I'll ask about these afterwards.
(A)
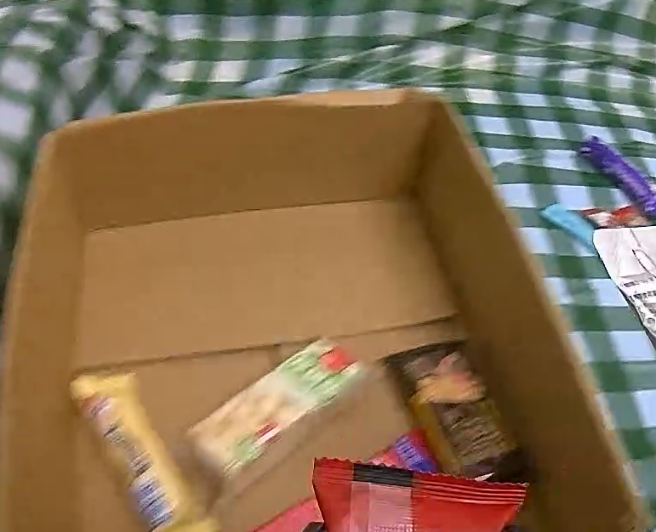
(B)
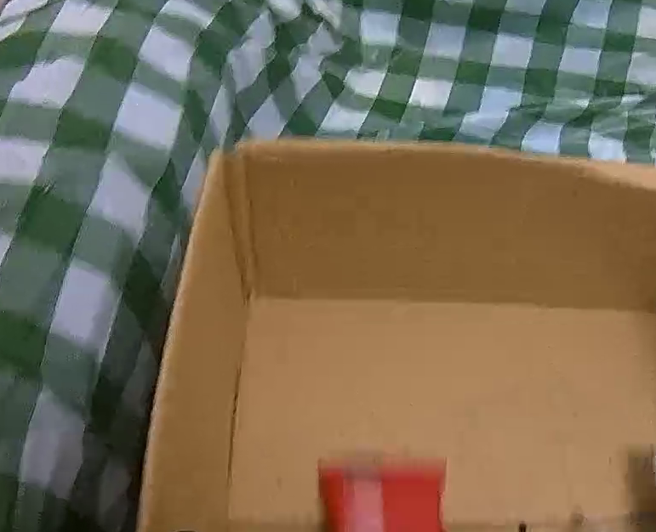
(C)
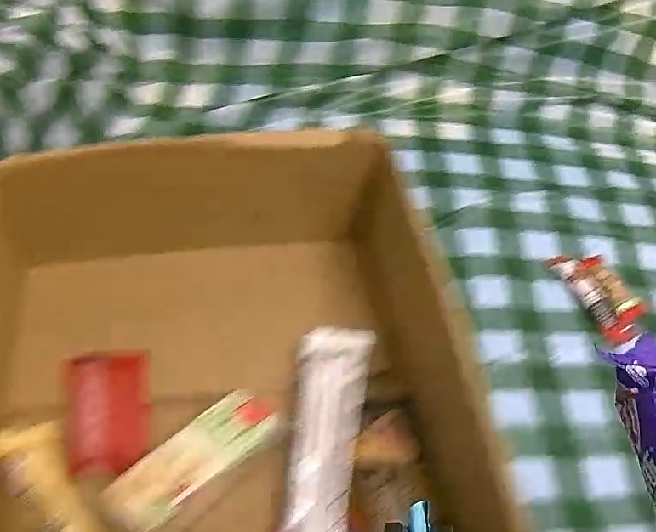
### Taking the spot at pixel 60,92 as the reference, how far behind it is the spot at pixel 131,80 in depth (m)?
Looks like 0.099 m.

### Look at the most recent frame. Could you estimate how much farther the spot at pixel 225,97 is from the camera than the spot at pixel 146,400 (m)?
It's 0.277 m deeper.

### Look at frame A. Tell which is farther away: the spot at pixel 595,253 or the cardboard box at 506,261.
The spot at pixel 595,253 is further away.

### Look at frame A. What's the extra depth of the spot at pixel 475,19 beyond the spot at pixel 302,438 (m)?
It's 0.311 m farther away.

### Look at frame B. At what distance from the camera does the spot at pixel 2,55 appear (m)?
The depth is 0.289 m.

